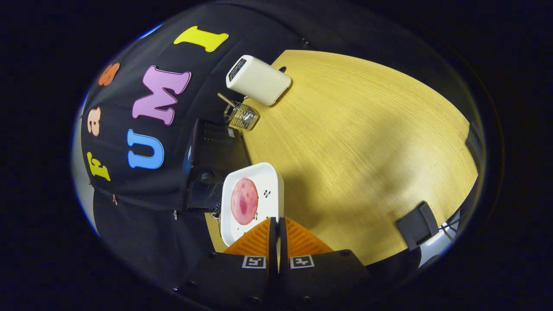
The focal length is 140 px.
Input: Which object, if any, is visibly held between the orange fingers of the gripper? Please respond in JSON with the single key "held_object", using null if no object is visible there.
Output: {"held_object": null}
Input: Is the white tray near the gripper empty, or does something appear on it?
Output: The white tray is not empty, as a round pink shape appears on it.
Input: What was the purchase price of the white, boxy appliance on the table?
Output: The price of the appliance cannot be determined from the photo.
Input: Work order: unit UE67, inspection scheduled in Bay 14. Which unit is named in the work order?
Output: UE67
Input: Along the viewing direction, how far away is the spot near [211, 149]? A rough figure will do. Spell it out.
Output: fourteen inches
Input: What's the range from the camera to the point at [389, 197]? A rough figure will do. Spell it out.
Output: seven inches
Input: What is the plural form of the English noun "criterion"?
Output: Criteria
